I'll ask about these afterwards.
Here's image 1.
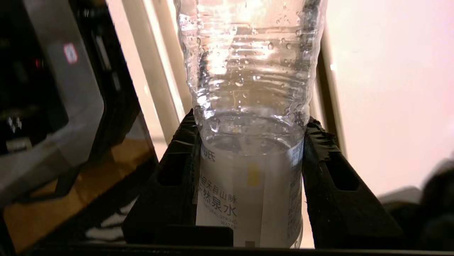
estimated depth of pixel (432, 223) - 234 mm
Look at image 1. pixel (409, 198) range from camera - 243 mm
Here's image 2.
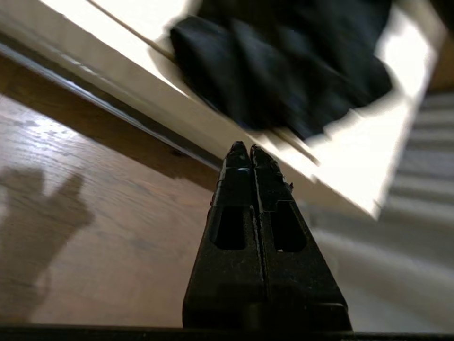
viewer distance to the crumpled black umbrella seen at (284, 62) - 218 mm
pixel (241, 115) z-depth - 266 mm
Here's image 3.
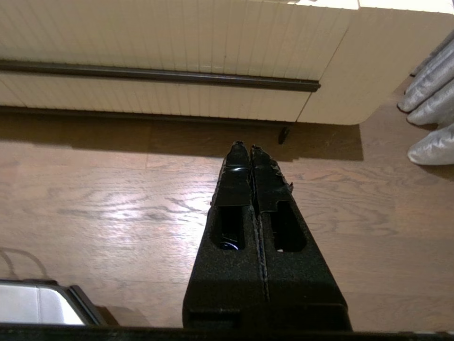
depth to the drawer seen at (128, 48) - 482 mm
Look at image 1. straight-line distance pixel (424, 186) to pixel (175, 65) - 330 mm
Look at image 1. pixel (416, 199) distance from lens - 242 mm
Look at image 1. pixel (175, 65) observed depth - 325 mm
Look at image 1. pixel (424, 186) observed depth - 237 mm
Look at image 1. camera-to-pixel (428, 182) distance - 235 mm
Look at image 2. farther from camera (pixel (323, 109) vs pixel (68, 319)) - Pixel (68, 319)
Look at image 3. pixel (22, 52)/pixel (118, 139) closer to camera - Pixel (22, 52)
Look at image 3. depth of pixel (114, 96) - 615 mm
